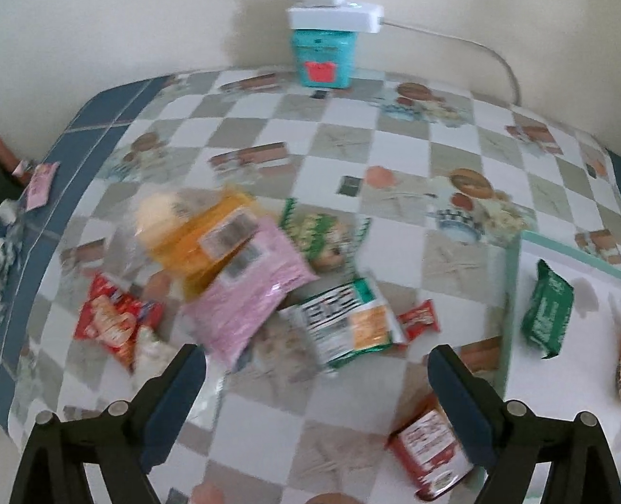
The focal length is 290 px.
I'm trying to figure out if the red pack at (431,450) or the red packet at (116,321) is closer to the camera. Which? the red pack
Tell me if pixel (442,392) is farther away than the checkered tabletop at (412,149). no
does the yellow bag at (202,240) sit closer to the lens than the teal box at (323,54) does yes
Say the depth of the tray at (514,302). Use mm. 191 mm
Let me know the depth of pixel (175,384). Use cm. 8 cm
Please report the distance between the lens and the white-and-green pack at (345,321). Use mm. 200 mm
